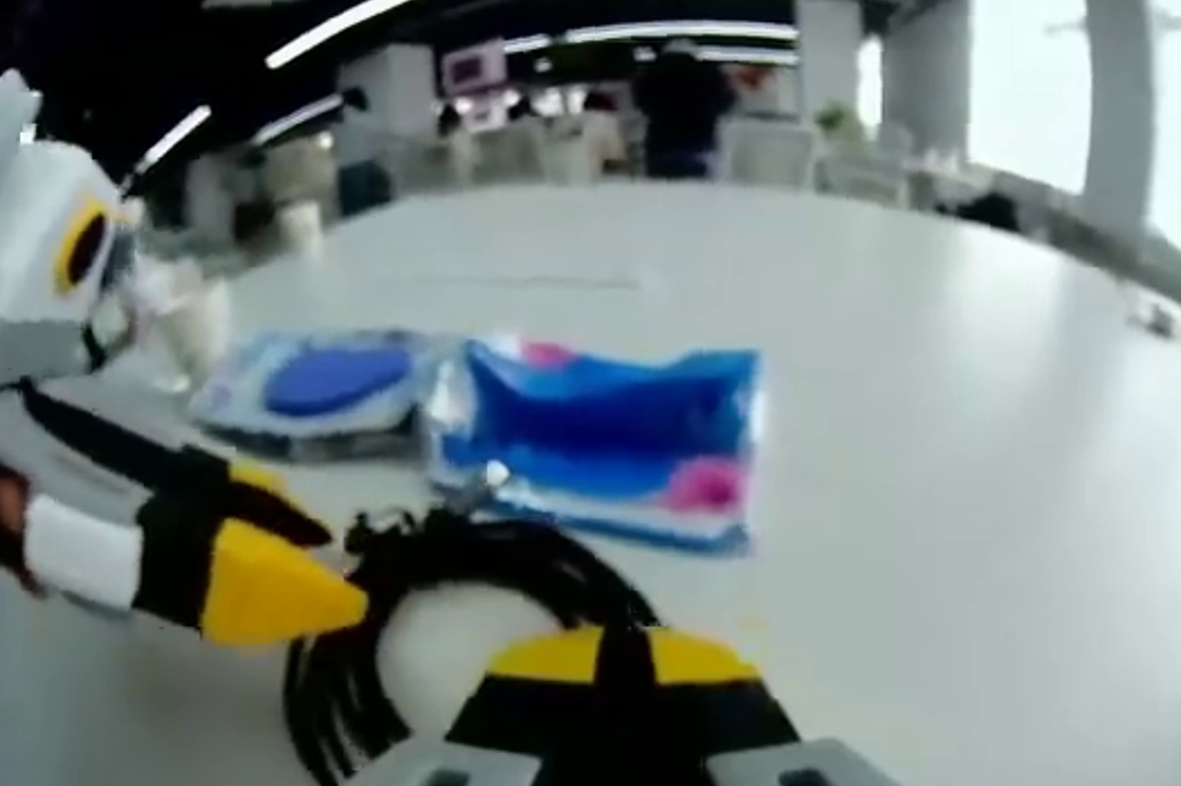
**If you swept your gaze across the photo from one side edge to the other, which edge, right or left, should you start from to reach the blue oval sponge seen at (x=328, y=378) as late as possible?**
right

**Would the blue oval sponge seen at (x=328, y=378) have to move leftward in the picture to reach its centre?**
no

